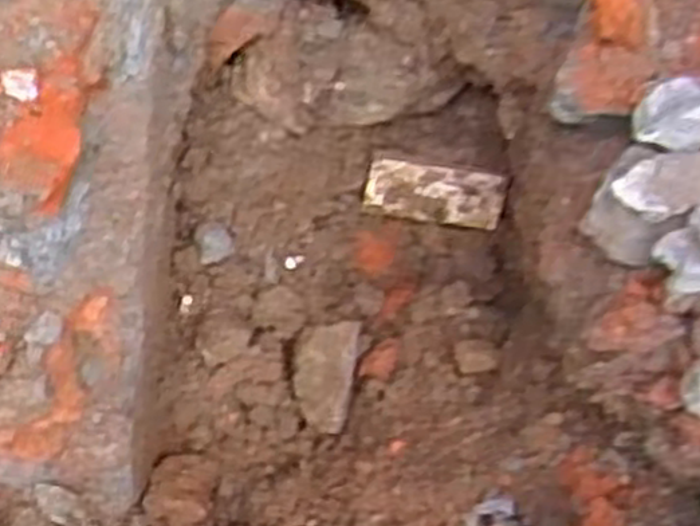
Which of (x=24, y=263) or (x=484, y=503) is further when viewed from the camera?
(x=484, y=503)

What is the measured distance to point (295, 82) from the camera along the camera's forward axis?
563 mm

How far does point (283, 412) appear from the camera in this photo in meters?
0.570

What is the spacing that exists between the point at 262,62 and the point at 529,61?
0.472 feet

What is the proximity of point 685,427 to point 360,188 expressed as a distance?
0.787ft

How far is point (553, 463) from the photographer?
50.6 cm

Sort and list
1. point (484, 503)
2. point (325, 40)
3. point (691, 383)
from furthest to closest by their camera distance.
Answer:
1. point (325, 40)
2. point (484, 503)
3. point (691, 383)

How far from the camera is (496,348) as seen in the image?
23.16 inches

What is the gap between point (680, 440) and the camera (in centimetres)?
44.7

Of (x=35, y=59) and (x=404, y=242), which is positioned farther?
(x=404, y=242)

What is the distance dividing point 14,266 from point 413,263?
26.3 cm

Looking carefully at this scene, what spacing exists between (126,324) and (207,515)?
11.4 cm

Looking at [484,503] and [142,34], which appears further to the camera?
[484,503]

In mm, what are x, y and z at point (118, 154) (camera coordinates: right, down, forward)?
(-107, -50, 474)

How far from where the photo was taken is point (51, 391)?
0.448 metres

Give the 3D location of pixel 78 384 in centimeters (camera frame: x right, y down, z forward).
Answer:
(-12.7, 5.7, 47.9)

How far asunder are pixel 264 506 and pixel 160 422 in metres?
0.078

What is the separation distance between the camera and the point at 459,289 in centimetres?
59.8

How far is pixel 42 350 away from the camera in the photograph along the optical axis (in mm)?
454

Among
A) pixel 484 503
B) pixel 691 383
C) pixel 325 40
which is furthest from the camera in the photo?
pixel 325 40

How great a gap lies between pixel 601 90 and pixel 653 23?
0.114 ft

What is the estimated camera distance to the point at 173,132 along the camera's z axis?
51.3cm

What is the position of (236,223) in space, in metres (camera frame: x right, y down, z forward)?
(-0.063, -0.022, 0.570)
